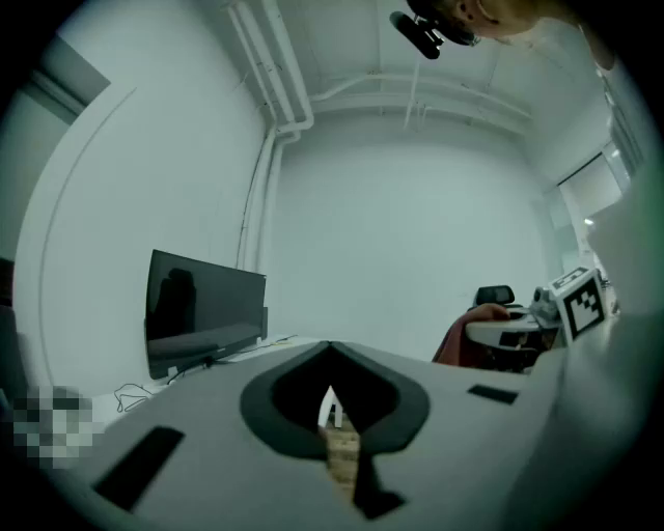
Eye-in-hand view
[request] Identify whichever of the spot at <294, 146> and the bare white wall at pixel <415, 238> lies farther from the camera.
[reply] the spot at <294, 146>
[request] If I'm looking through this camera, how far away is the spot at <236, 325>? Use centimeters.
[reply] 63.4 centimeters
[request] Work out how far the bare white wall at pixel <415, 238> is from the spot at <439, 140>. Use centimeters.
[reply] 142.9 centimeters
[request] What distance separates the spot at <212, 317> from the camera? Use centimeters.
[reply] 50.8 centimeters
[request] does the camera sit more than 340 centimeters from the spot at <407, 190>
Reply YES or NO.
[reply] NO
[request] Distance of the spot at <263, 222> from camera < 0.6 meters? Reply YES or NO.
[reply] NO
